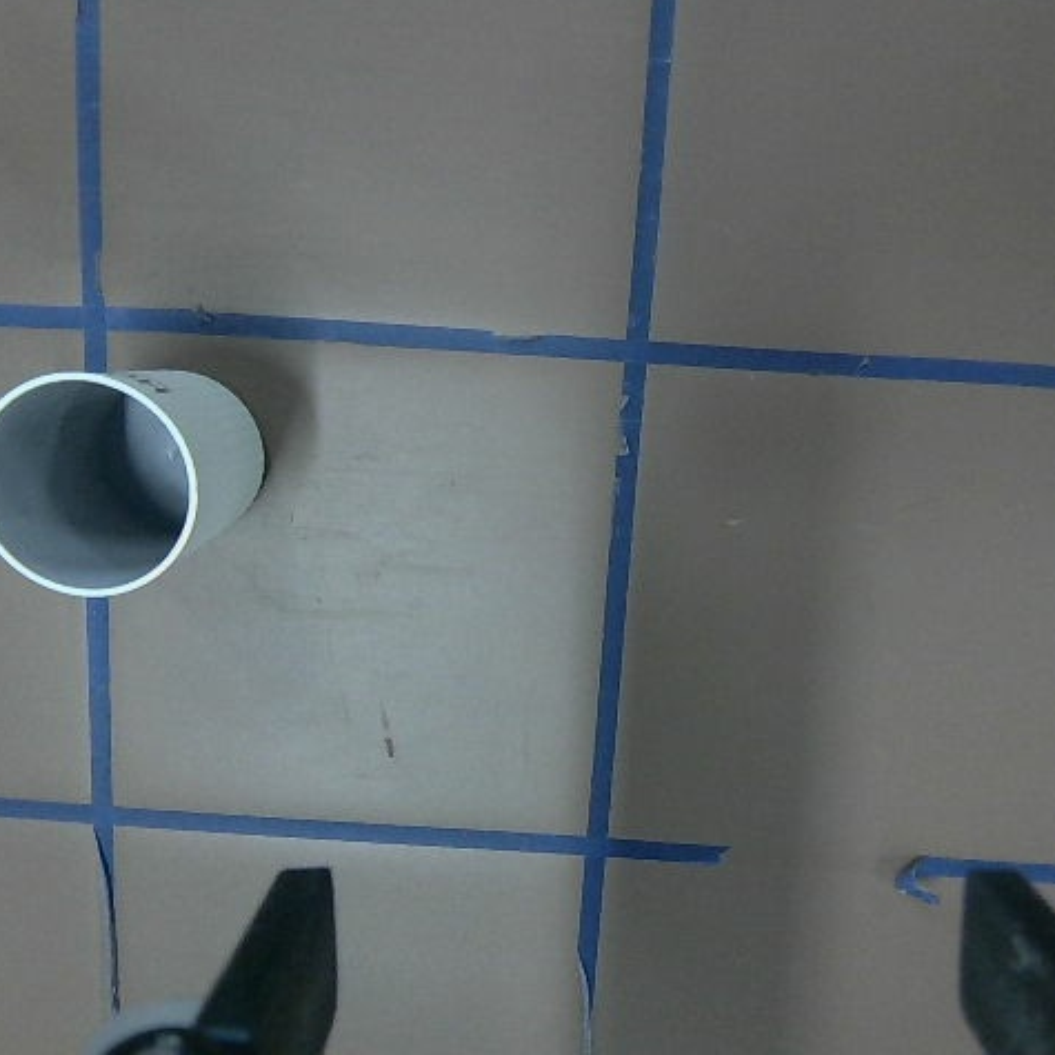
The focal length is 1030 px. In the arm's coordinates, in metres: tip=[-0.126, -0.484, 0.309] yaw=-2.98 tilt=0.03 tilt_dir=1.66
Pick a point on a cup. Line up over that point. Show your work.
Cup: pixel (94, 478)
Spot straight below the gripper: (594, 551)
Offset right in the image ~ -0.221 m
Offset up in the image ~ 0.040 m
Image right, in the arm's axes = (cos(yaw), sin(yaw)) = (cos(-2.98), sin(-2.98)) = (-0.987, -0.161)
Image up, in the arm's axes = (-sin(yaw), cos(yaw)) = (0.161, -0.987)
Move = offset right * image right + offset up * image up = -0.221 * (-0.987, -0.161) + 0.040 * (0.161, -0.987) = (0.225, -0.004) m
Target = tip + move = (-0.126, -0.484) + (0.225, -0.004) = (0.099, -0.488) m
Length of the move = sqrt(0.225**2 + (-0.004)**2) = 0.225 m
Already lined up (within 0.02 m)? 0.225 >= 0.02, so no
